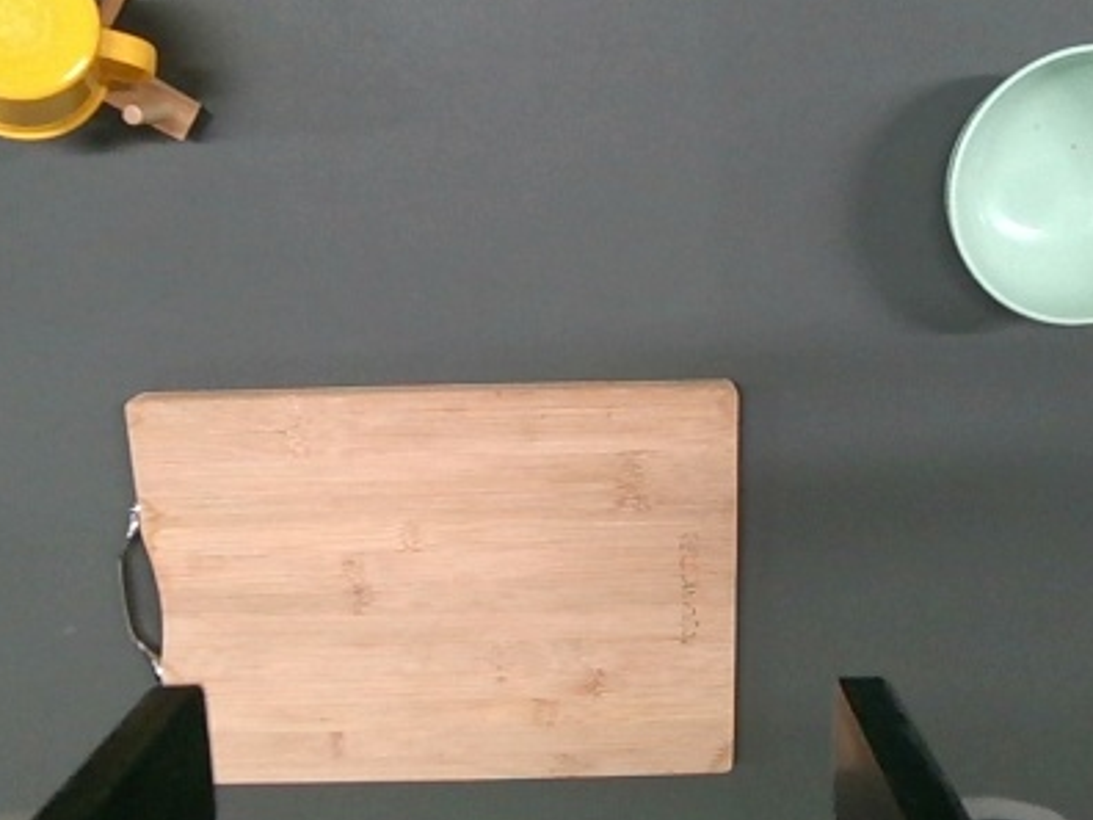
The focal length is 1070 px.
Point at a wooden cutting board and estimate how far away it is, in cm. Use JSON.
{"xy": [440, 581], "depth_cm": 60.1}
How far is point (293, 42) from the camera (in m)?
0.543
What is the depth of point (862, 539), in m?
0.610
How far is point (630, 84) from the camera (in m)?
0.550
